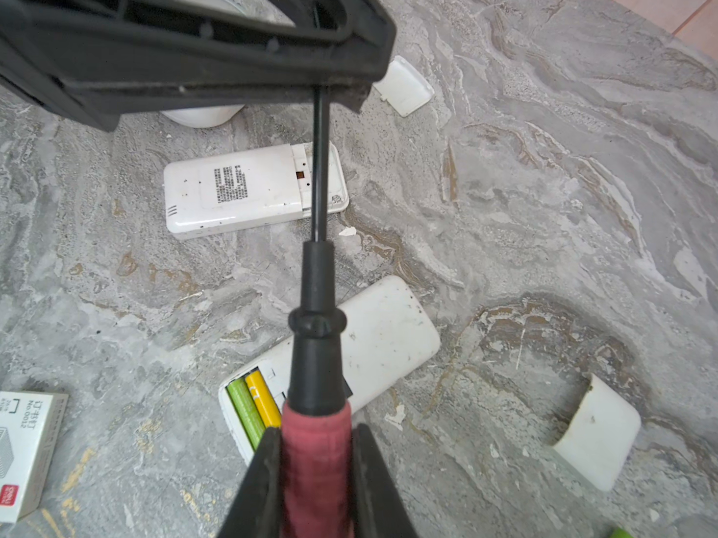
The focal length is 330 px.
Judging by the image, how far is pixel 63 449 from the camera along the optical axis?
171mm

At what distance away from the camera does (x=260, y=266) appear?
0.223 metres

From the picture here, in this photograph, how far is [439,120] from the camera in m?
0.286

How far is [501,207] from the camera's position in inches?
10.63

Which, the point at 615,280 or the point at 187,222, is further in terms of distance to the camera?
the point at 615,280

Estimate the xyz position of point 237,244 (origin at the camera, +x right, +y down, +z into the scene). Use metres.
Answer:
(-0.088, -0.017, 0.225)

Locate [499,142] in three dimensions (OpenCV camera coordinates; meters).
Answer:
(0.113, -0.099, 0.288)

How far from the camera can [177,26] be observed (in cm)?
6.1

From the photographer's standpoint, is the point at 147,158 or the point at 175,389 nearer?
the point at 175,389

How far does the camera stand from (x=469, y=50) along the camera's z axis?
1.036 ft

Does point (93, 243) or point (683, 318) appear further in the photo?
point (683, 318)

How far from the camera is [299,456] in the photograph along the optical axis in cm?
8.3

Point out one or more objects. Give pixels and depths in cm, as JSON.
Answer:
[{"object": "yellow battery", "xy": [261, 395], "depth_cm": 18.5}, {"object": "flat cover", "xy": [403, 83], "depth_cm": 28.9}, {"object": "screwdriver", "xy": [317, 295], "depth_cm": 9.2}, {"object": "staple box", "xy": [13, 453], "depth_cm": 15.4}, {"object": "white remote control", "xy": [380, 335], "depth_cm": 20.6}]

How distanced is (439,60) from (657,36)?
0.222 meters

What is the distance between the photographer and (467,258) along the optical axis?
252 mm

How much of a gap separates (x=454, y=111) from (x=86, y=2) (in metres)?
0.283

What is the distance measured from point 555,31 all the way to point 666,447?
0.335m

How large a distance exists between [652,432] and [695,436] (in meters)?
0.027
